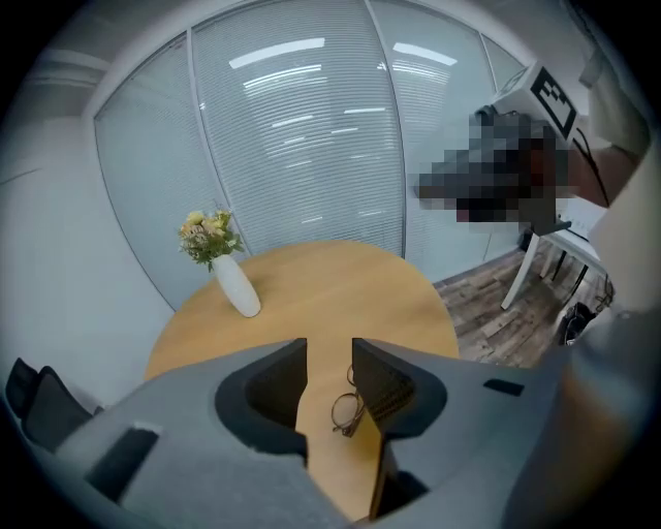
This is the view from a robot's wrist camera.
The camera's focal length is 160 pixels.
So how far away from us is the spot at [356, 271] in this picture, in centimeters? It's roughly 53.8 centimeters from the lens.
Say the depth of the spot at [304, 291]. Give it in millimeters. Estimated at 489 millimeters.
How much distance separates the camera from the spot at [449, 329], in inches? Depth: 11.4 inches.
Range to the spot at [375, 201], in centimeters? Somewhere near 92.9 centimeters.
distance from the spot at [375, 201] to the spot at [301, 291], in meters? 0.752 meters
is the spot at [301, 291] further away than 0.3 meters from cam yes
